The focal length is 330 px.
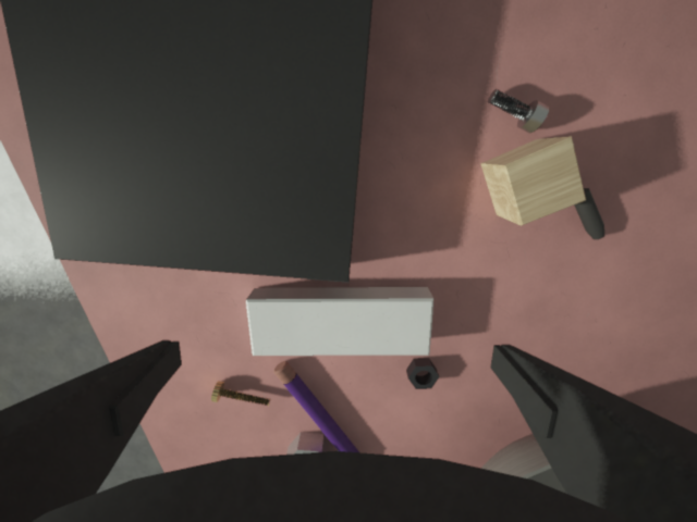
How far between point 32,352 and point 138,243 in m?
1.238

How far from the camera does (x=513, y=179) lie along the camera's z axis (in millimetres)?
168

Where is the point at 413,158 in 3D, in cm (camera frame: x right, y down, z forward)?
(3.9, -6.1, 19.7)

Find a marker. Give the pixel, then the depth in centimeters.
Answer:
[314,407], 24.3 centimeters

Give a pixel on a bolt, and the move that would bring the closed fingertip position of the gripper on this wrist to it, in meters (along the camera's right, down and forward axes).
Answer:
[521,111], offset (0.096, -0.107, 0.083)

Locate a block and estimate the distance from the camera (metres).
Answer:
(340, 321), 0.208 metres

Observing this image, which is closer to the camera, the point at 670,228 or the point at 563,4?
the point at 563,4

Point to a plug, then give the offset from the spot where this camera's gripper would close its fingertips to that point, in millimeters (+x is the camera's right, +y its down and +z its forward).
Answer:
(590,216), offset (146, -53, 101)

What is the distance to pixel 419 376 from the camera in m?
0.244

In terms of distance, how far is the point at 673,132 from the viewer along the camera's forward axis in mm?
190

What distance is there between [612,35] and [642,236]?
0.118m

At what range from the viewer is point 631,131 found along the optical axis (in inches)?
7.49

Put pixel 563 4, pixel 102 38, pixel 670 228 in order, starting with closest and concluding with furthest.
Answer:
pixel 102 38
pixel 563 4
pixel 670 228

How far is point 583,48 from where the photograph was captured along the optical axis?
17.8 cm

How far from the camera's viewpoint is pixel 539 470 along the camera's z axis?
194 millimetres

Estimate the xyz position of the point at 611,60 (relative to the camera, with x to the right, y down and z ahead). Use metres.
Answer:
(0.142, -0.109, 0.179)

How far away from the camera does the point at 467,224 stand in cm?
20.9

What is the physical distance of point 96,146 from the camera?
167 mm

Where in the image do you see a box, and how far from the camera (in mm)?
[196, 129], 163 mm

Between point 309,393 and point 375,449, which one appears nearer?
point 309,393

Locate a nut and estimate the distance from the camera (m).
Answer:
(424, 378), 0.241 m

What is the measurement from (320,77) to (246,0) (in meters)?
0.044

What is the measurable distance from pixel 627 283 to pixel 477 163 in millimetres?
132
